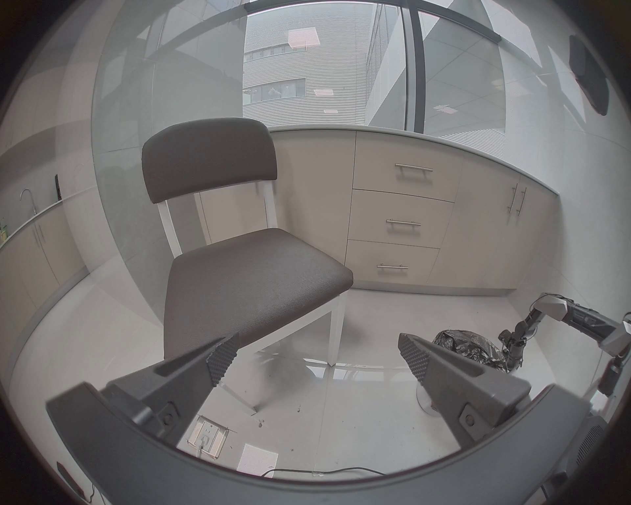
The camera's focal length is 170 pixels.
What's the range from the camera to point (426, 258)? (Unit: cm) Reply in plain English.
=> Depth: 73.0 cm.
Which of point (446, 297) and point (319, 191) is at the front, depth-wise? Reply in plain English.
=> Point (319, 191) sits closer.
Work out how far point (178, 239) is from the camera's viewpoint. (Unit: cm) Reply in plain English.
=> Its depth is about 70.3 cm.
What's the depth to point (274, 172)? (Unit: cm) Reply in plain English.
=> Around 51.8 cm.
Which sits closer to the camera, point (325, 372) or point (336, 120), in this frame? Reply in plain English.
=> Point (325, 372) sits closer.
Length of the straight line joining point (178, 239) and point (336, 120)? (Unit: cm) Reply in plain English.
=> approx 118.3 cm
